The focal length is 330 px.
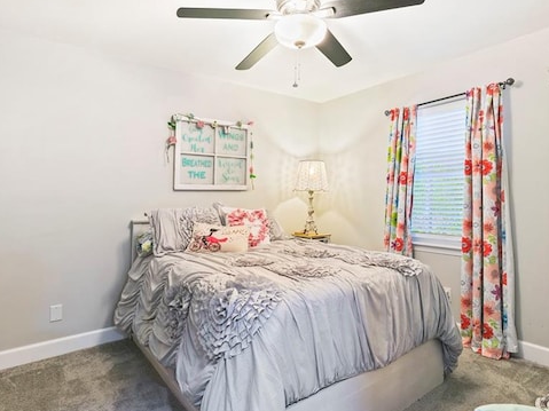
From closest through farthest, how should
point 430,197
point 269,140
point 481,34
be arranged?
point 481,34, point 430,197, point 269,140

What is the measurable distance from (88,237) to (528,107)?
358 centimetres

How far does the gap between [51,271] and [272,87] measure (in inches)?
106

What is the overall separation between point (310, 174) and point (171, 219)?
1626 millimetres

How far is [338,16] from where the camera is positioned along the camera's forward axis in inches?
67.1

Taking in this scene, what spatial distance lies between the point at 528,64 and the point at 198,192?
9.72ft

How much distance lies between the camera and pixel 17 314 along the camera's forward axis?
249 centimetres

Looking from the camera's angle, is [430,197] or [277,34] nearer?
[277,34]

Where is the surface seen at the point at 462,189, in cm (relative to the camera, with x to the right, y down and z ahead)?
(163, -14, 279)

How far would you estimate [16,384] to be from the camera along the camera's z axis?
2.21 metres

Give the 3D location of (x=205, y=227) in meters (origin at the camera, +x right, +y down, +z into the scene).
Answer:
(-0.56, 0.17, 2.71)

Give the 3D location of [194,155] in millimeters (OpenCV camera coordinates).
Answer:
(-778, -496, 3219)

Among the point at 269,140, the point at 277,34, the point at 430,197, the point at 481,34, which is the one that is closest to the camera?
the point at 277,34

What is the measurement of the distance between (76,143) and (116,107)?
447mm

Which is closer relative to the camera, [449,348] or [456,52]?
[449,348]

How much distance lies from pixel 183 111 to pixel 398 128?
2.10 meters

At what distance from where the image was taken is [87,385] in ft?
7.15

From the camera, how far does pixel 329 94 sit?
12.6 feet

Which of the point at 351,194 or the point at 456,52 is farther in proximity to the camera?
the point at 351,194

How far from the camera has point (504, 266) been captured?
2.45m

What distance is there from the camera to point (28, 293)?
253 cm

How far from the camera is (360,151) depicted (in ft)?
11.9

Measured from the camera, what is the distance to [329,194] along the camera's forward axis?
4.04 metres
